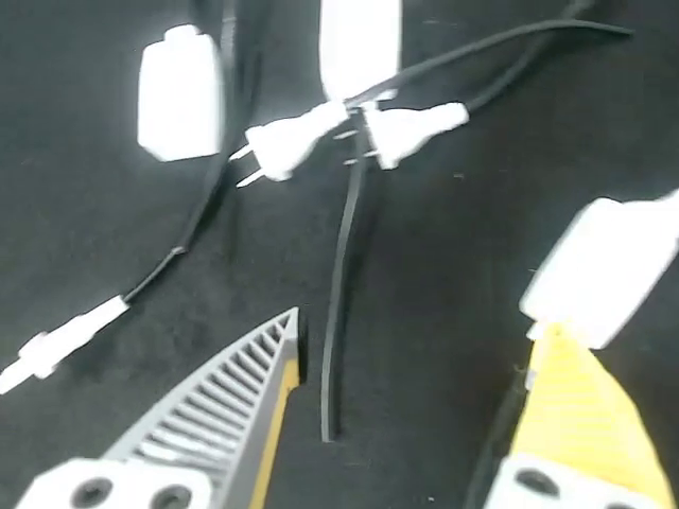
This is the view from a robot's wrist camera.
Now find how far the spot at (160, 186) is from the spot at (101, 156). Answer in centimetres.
3.5
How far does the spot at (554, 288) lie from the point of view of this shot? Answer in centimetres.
18.3
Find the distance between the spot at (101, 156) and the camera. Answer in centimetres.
22.7
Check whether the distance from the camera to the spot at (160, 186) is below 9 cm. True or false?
False.
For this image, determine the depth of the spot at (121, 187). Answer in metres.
0.221
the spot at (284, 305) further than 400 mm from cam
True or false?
False.
